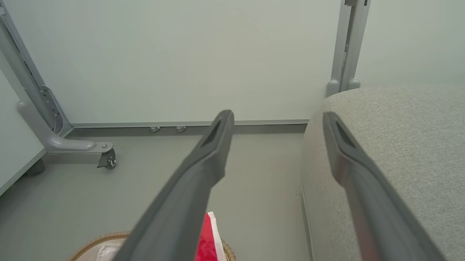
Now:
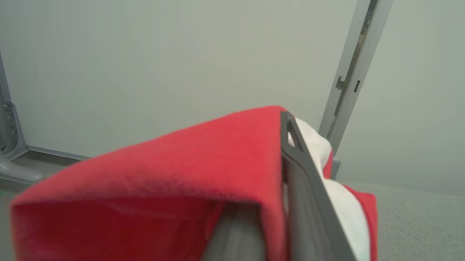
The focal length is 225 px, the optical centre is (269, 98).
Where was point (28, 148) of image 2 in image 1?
[73, 127]
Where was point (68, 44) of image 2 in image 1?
[80, 18]
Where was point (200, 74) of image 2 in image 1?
[209, 19]
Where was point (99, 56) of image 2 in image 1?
[111, 23]
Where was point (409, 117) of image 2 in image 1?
[424, 21]
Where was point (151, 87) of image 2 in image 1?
[167, 43]
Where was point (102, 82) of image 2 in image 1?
[121, 49]
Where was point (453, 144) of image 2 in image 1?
out of view
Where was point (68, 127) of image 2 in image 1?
[103, 99]
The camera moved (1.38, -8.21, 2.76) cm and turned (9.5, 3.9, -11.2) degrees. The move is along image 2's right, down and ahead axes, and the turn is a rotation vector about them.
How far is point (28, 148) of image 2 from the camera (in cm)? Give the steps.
In image 1: (73, 127)
Lens distortion: too large to triangulate
Depth by eye: about 71.7 cm
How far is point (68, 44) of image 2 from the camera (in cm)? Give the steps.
In image 1: (80, 18)
Lens distortion: too large to triangulate
Depth by eye: about 59.5 cm
